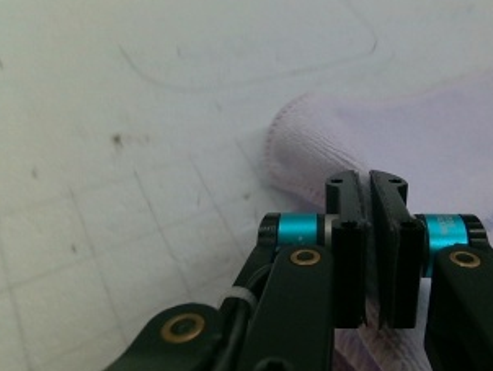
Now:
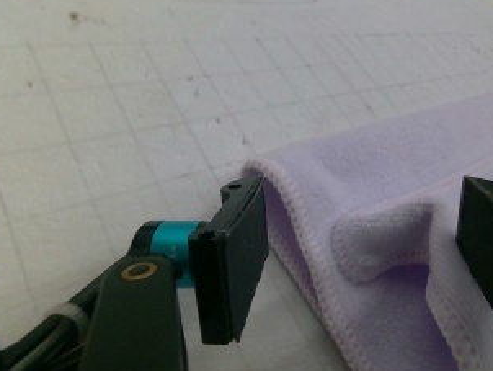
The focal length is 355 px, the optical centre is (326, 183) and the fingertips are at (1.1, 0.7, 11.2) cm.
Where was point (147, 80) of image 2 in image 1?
[200, 211]
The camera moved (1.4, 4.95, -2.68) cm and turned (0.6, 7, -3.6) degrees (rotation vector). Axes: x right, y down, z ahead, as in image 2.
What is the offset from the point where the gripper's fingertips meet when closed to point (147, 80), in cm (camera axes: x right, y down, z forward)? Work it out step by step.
In image 1: (200, 211)
Lens distortion: small
Corrected for the turn = (200, 211) rotated by (-0.6, -7, 3.6) degrees = (147, 207)
Shift in y = 207 - 80 = 127 px
Pixels from centre = 207 - 183 = 24 px
Depth = (focal length * move down - pixels from centre * move ahead) / shift = (355 * 4.95 - 24 * (-2.68)) / 127 = (1757.25 - (-64.32)) / 127 = 1821.57 / 127 = 14.3 cm
Right of the camera = (x - centre x) * depth / focal length = (147 - 326) * 14.3 / 355 = -7.2 cm
Down from the camera = (y - centre y) * depth / focal length = (80 - 183) * 14.3 / 355 = -4.1 cm
Offset = (right, down, depth) - fingertips = (-7.2, -4.1, 14.3) - (1.1, 0.7, 11.2) = (-8.3, -4.8, 3.1) cm
Would the fingertips close on that exact spot? no
